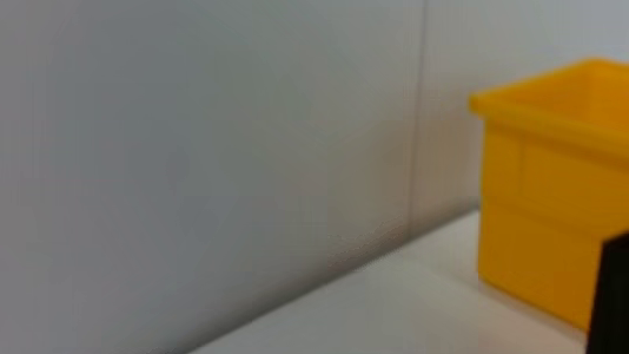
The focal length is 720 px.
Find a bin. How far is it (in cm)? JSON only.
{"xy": [556, 125], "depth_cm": 37.5}
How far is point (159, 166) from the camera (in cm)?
36.3
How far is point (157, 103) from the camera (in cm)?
35.2
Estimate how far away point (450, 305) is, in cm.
43.1
